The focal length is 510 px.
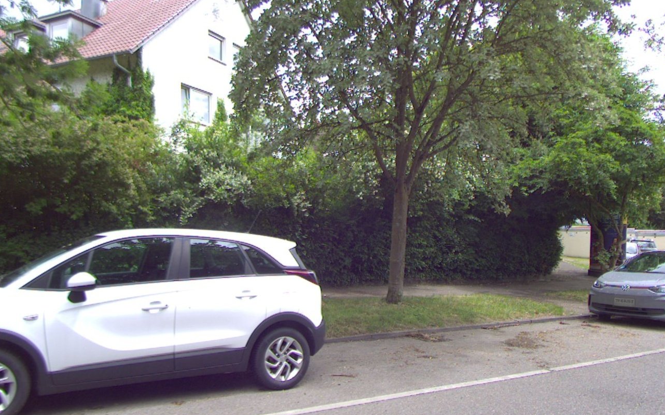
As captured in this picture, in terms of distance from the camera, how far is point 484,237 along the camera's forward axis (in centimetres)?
1684

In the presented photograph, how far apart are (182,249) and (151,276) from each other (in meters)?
0.38

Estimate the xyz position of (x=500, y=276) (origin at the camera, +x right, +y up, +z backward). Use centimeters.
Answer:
(579, -229, -1760)

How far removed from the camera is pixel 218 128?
13.0m

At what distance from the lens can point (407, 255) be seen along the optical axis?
15034 millimetres

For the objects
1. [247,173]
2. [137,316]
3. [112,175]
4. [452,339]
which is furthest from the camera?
[247,173]

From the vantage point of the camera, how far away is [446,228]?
15.9m

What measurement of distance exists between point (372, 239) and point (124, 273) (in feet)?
33.3

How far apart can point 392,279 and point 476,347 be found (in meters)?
2.75

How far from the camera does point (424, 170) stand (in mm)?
13191

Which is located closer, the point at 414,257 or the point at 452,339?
the point at 452,339

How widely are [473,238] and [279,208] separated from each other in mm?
7069

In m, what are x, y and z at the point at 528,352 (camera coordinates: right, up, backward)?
(2.77, -1.96, -7.16)

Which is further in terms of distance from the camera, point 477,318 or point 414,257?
point 414,257

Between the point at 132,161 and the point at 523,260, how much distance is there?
44.2 ft

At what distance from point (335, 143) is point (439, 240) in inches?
214

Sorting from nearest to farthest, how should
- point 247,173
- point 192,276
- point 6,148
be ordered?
point 192,276 → point 6,148 → point 247,173

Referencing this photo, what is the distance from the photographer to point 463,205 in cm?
1725

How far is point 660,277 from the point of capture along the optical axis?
33.3ft

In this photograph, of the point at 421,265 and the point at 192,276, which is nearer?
the point at 192,276

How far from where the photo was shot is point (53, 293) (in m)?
4.14

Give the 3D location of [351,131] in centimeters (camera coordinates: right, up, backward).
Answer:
(43, 165, -1189)

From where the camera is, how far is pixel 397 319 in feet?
28.9
